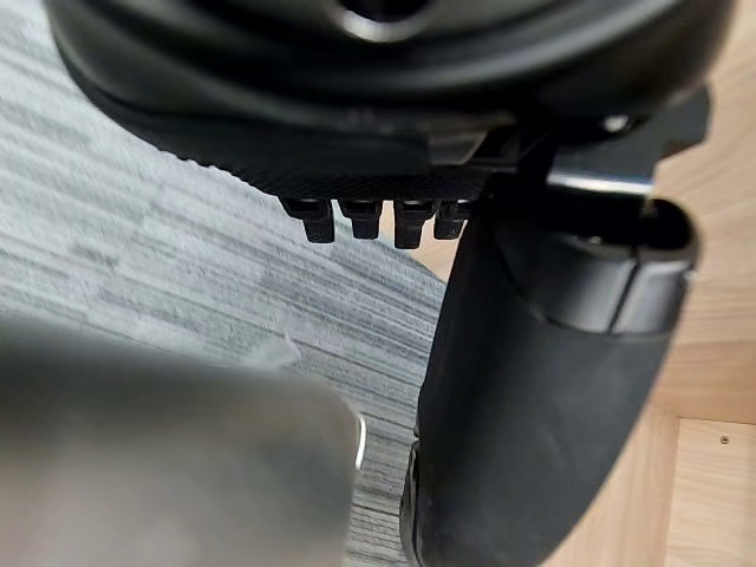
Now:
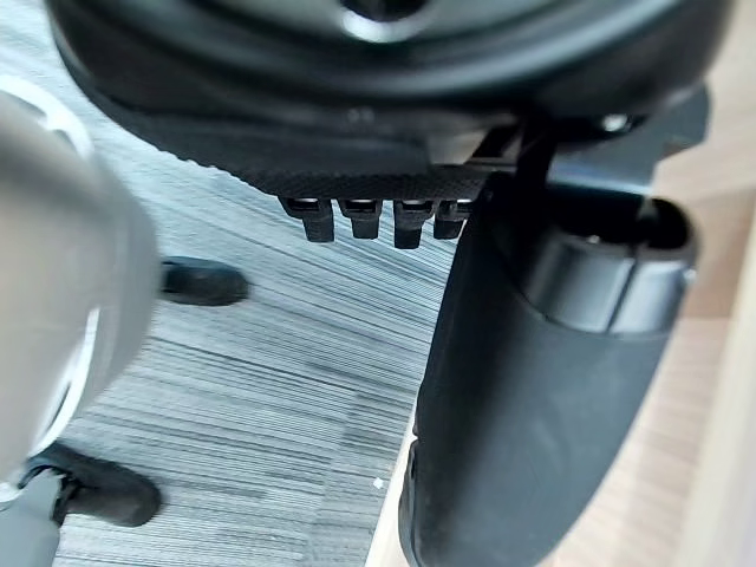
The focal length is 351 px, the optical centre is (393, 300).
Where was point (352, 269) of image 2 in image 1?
[405, 372]
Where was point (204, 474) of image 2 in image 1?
out of view
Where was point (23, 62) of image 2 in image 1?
[69, 151]
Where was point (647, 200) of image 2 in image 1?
on the gripper
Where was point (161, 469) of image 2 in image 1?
out of view
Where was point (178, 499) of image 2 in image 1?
out of view
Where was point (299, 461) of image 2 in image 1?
out of view
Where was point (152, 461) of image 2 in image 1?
out of view
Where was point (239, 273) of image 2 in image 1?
[287, 382]
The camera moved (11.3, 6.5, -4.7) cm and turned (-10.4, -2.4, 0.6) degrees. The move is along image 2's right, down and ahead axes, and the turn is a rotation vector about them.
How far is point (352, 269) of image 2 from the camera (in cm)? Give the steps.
Match in image 1: (405, 372)
Lens distortion: small
Corrected for the turn = (405, 372) rotated by (10.4, 2.4, -0.6) degrees = (420, 307)
Disparity in x = 420 - 352 = 68 px
Pixels from centre = 420 - 393 = 27 px
Depth = (focal length * move right - pixels from centre * move ahead) / disparity = (351 * 11.3 - 27 * (-4.7)) / 68 = (3966.3 - (-126.9)) / 68 = 4093.2 / 68 = 60.2 cm
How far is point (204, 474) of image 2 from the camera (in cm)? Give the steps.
Match in image 1: out of view, so can't triangulate
Depth ~ 52.9 cm
